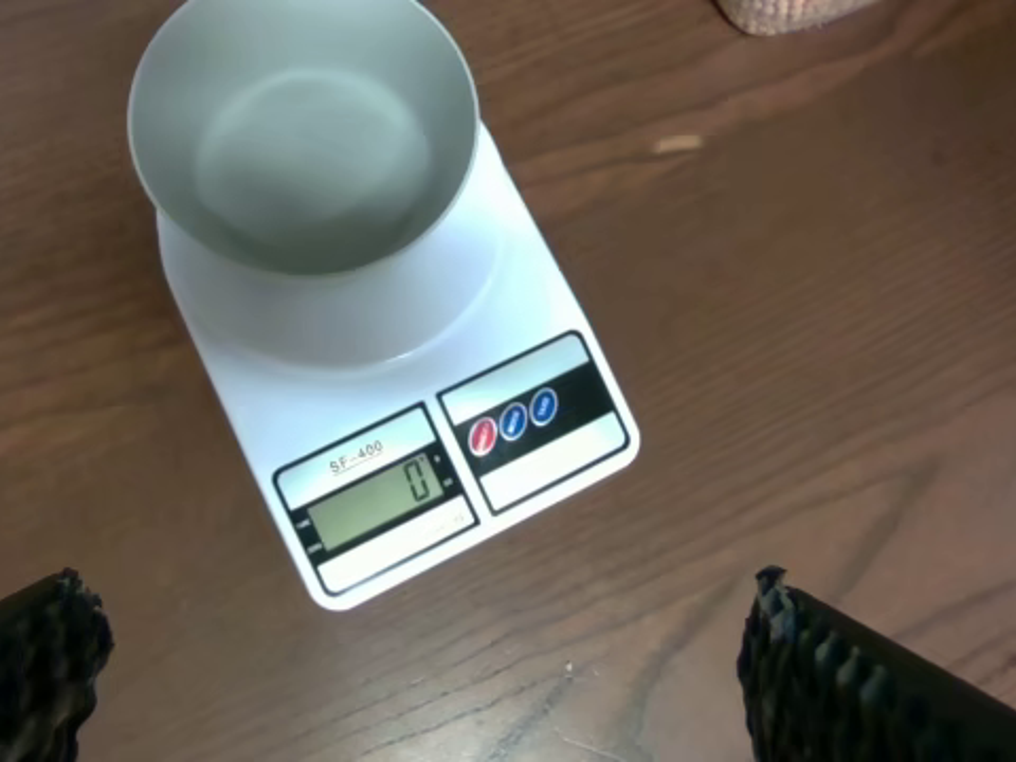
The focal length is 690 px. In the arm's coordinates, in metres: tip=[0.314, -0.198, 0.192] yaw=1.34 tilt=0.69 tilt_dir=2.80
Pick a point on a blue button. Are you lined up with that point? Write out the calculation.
Blue button: pixel (542, 401)
Going straight down, the gripper lands at: (384, 571)
Gap right in the picture ≈ 0.064 m
Gap up in the picture ≈ 0.069 m
Picture right, in the arm's axes = (cos(yaw), sin(yaw)) = (cos(1.34), sin(1.34)) = (0.229, 0.973)
Picture up, in the arm's axes = (-sin(yaw), cos(yaw)) = (-0.973, 0.229)
Move = gap right · picture right + gap up · picture up = 0.064 · (0.229, 0.973) + 0.069 · (-0.973, 0.229) = (-0.052, 0.078) m
Goal = tip + move = (0.314, -0.198) + (-0.052, 0.078) = (0.262, -0.120) m
Distance to move = √((-0.052)² + 0.078²) = 0.094 m
Lined up (within 0.02 m)? 0.094 ≥ 0.02, so no
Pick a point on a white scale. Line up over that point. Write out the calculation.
White scale: pixel (415, 384)
Going straight down, the gripper lands at: (384, 571)
Gap right in the picture ≈ 0.010 m
Gap up in the picture ≈ 0.074 m
Picture right, in the arm's axes = (cos(yaw), sin(yaw)) = (cos(1.34), sin(1.34)) = (0.229, 0.973)
Picture up, in the arm's axes = (-sin(yaw), cos(yaw)) = (-0.973, 0.229)
Move = gap right · picture right + gap up · picture up = 0.010 · (0.229, 0.973) + 0.074 · (-0.973, 0.229) = (-0.070, 0.027) m
Goal = tip + move = (0.314, -0.198) + (-0.070, 0.027) = (0.244, -0.171) m
Distance to move = √((-0.070)² + 0.027²) = 0.075 m
Already lined up (within 0.02 m)? 0.075 ≥ 0.02, so no
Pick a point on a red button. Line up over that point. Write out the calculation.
Red button: pixel (487, 430)
Going straight down, the gripper lands at: (384, 571)
Gap right in the picture ≈ 0.041 m
Gap up in the picture ≈ 0.057 m
Picture right, in the arm's axes = (cos(yaw), sin(yaw)) = (cos(1.34), sin(1.34)) = (0.229, 0.973)
Picture up, in the arm's axes = (-sin(yaw), cos(yaw)) = (-0.973, 0.229)
Move = gap right · picture right + gap up · picture up = 0.041 · (0.229, 0.973) + 0.057 · (-0.973, 0.229) = (-0.046, 0.053) m
Goal = tip + move = (0.314, -0.198) + (-0.046, 0.053) = (0.268, -0.145) m
Distance to move = √((-0.046)² + 0.053²) = 0.070 m
Already lined up (within 0.02 m)? 0.070 ≥ 0.02, so no
